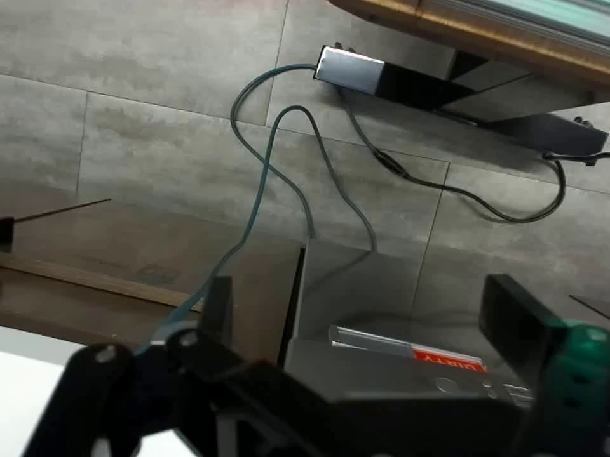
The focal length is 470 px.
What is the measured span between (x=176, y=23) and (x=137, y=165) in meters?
0.38

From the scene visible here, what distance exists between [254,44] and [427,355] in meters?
0.92

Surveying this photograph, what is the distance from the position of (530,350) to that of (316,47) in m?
1.13

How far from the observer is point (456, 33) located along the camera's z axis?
462 mm

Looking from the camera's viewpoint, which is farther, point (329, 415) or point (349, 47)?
point (349, 47)

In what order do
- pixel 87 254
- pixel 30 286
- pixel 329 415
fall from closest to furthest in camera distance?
1. pixel 329 415
2. pixel 30 286
3. pixel 87 254

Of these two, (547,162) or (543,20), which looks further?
(547,162)

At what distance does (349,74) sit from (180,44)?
459 millimetres

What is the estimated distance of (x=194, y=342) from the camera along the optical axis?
4.41 inches

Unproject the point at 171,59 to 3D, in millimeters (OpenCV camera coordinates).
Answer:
(-346, -438, 1185)

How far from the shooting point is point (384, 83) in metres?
1.03

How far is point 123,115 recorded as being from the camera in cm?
122.1

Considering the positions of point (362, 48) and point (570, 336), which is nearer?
point (570, 336)

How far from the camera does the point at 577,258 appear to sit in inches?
49.22

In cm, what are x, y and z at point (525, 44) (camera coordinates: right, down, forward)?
(20.4, -17.3, 45.3)

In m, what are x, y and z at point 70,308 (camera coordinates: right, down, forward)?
(-0.266, 0.091, 0.511)

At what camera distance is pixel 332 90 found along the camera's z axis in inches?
46.49

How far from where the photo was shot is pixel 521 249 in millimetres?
1248

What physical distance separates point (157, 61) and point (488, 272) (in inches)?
40.38

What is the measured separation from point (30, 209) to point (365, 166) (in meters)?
0.78

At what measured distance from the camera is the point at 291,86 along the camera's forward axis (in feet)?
3.88

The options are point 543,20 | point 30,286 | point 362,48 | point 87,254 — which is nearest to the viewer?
point 543,20

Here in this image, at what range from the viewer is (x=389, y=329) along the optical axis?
0.58m
